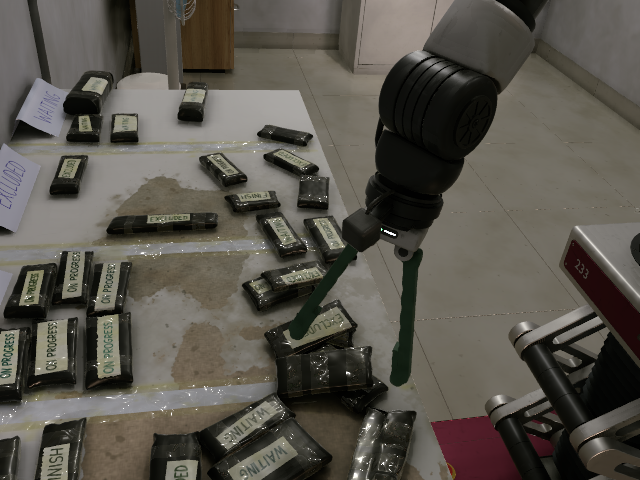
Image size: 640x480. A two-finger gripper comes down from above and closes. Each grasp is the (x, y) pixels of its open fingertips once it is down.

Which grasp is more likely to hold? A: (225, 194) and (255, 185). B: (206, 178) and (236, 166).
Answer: B

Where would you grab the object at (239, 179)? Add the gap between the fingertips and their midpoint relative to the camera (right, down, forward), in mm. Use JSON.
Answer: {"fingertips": [[206, 180], [250, 176]], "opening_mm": 80, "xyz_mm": [-165, -112, 1111]}

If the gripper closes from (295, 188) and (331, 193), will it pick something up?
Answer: Yes

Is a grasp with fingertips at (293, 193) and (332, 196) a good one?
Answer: Yes

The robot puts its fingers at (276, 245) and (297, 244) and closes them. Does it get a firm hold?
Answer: No

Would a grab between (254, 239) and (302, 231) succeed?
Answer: Yes

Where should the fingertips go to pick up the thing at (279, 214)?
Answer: [[261, 239], [298, 232]]

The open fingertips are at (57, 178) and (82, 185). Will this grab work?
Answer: No

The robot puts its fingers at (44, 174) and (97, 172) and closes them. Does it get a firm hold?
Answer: Yes

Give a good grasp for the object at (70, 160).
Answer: [[50, 177], [90, 177]]

